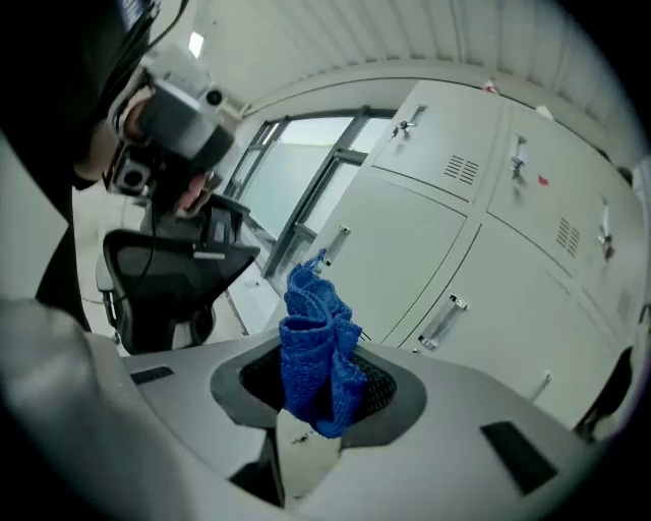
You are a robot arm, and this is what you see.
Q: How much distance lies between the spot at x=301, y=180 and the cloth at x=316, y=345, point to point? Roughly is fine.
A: 1.8 m.
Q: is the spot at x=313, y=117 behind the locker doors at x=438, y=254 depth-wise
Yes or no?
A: Yes.
